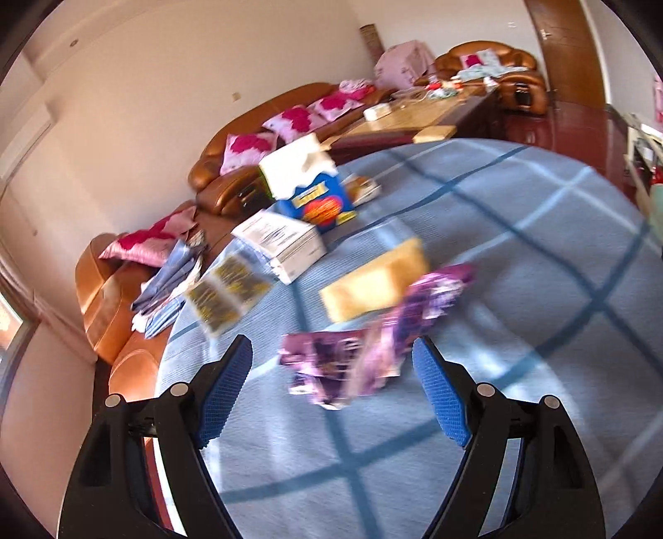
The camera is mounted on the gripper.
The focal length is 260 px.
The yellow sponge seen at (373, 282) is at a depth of 18.4cm.
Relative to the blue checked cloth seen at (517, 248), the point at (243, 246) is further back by 18.5cm.
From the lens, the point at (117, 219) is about 177.6cm away.
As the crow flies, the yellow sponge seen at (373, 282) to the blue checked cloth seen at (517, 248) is 12.9cm.
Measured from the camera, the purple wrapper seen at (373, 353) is 14.9cm away.
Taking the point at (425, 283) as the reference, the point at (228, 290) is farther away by 14.2cm.
